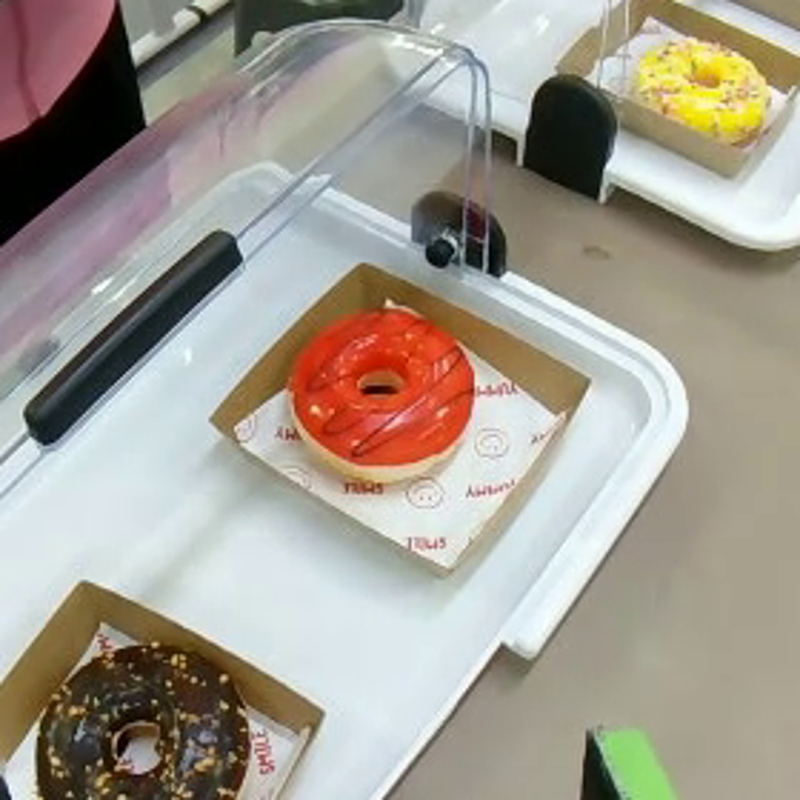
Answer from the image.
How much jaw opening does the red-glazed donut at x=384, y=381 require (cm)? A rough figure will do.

9 cm

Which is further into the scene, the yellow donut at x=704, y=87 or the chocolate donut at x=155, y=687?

the yellow donut

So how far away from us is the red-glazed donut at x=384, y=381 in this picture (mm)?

511 mm

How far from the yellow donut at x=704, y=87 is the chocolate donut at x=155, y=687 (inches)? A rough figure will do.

20 in

